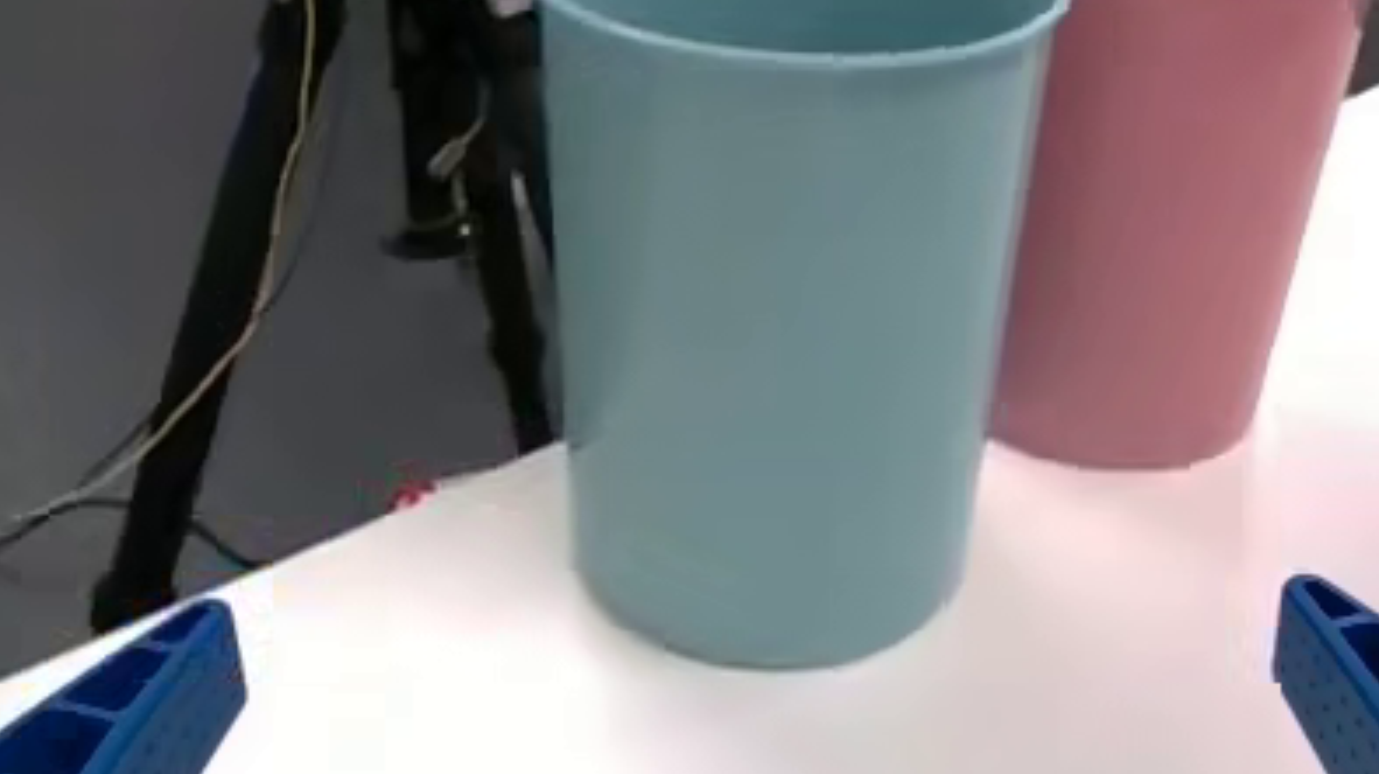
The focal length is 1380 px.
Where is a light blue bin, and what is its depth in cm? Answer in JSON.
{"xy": [796, 288], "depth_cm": 38.3}
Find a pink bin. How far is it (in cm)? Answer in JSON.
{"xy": [1181, 148], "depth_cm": 49.0}
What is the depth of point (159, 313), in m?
2.228
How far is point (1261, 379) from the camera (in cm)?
59.2
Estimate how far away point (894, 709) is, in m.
0.448
